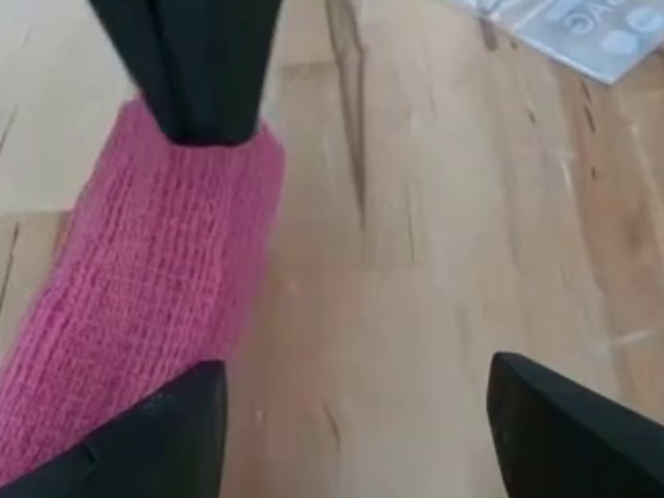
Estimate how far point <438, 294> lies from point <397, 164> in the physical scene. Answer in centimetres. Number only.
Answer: 3.8
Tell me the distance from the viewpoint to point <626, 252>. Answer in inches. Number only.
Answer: 5.8
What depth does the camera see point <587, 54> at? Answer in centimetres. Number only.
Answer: 18.0
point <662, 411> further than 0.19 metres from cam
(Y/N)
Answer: N
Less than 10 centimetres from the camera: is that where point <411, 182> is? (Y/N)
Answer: N
